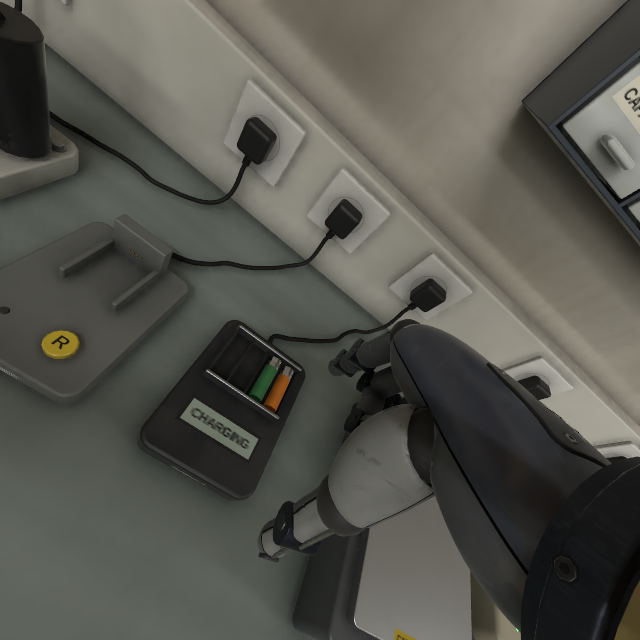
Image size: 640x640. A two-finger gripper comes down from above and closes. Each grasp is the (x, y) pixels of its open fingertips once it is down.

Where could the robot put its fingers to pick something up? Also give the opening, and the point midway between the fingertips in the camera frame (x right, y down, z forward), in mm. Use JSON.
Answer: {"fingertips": [[80, 241], [155, 294]], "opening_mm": 76, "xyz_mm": [-185, -47, 277]}

